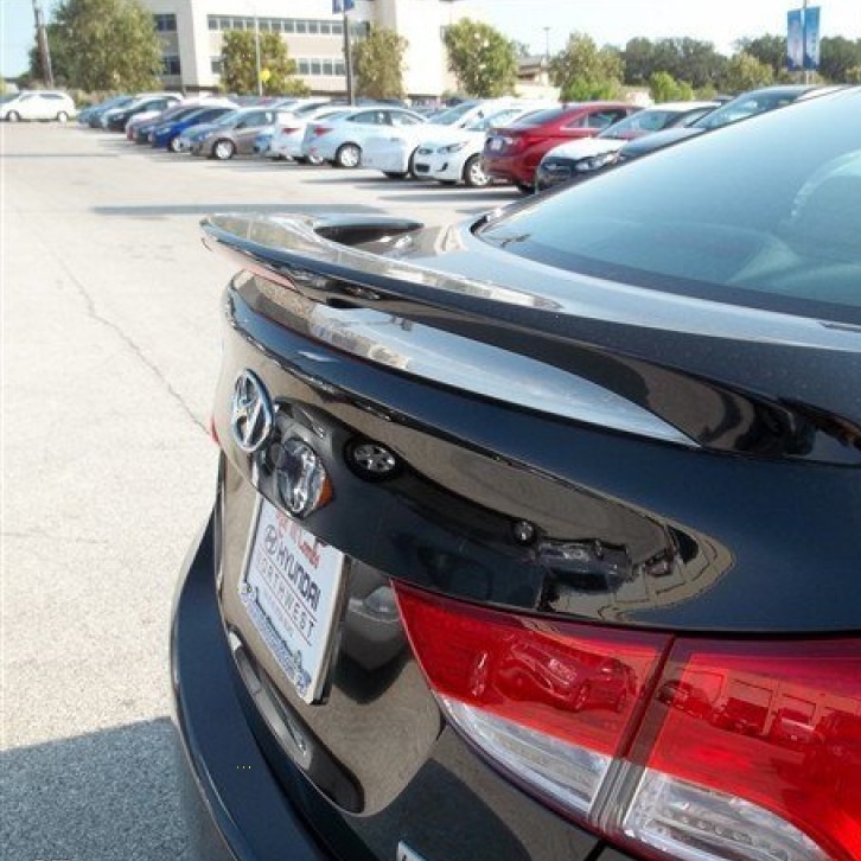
what depth is the red taillight at pixel column 535, row 689 at
a. 76 centimeters
b. 166 centimeters
Answer: b
Report the point-to-point distance between the dealer license plate at pixel column 293, row 595 and the red taillight at pixel column 535, row 689.
a. 55 centimeters
b. 28 centimeters
Answer: b
i need the depth for the dealer license plate
a. 177 centimeters
b. 97 centimeters
c. 584 centimeters
d. 321 centimeters
Answer: a
So how far away from us is the spot at pixel column 433, row 509 in this picture?
a. 169 centimeters
b. 98 centimeters
c. 57 centimeters
d. 290 centimeters
Answer: a
how far away is the spot at pixel column 354, row 499 from the camera in this shot
a. 263 centimeters
b. 171 centimeters
Answer: b
